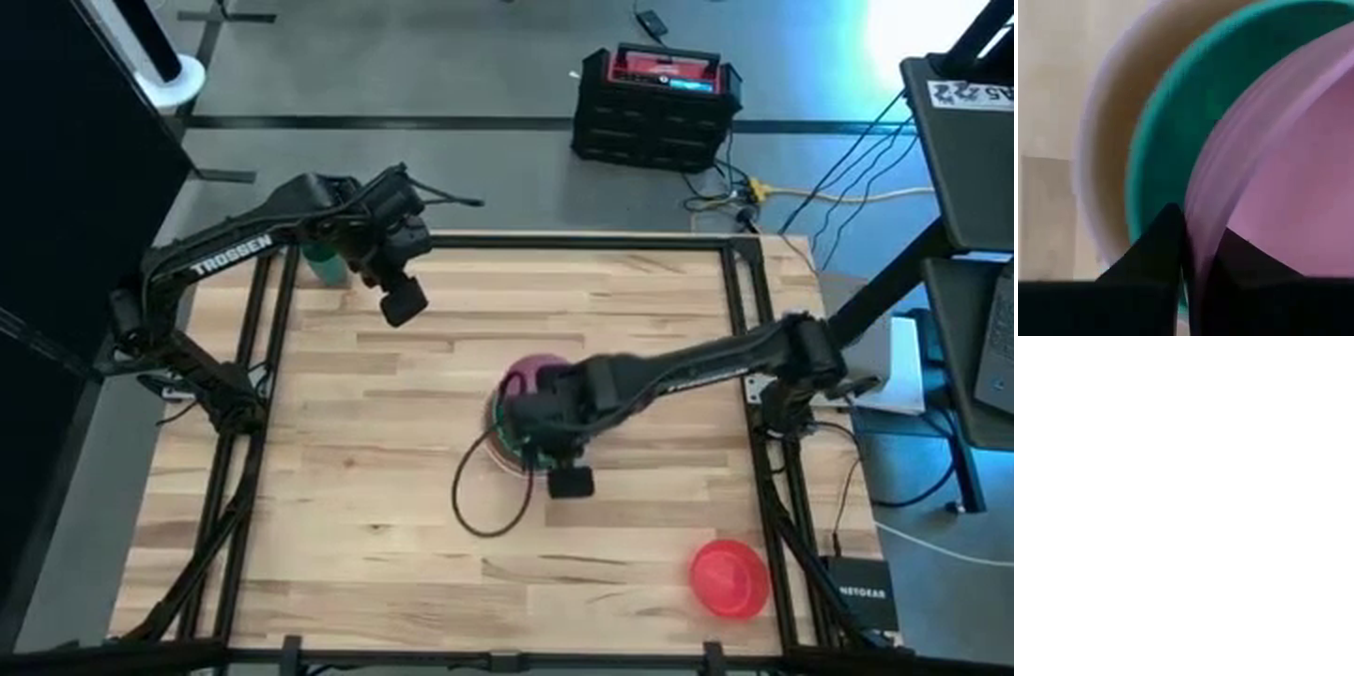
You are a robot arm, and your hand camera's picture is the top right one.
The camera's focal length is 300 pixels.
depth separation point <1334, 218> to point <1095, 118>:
0.092m.
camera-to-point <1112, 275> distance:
0.059m.
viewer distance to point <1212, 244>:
0.075m.
